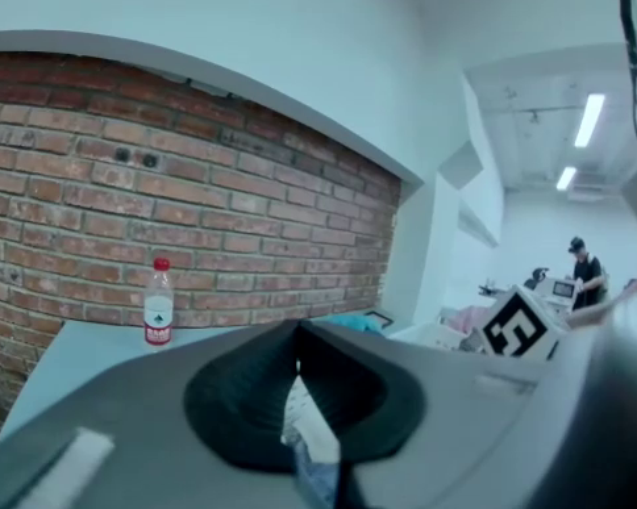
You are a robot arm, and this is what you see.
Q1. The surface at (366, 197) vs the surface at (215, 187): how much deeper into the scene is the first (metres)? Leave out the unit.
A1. 0.380

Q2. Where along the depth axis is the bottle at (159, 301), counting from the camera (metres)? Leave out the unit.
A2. 0.337

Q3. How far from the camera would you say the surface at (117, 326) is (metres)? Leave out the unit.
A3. 0.365

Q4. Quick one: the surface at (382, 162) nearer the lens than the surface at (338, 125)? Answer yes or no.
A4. no

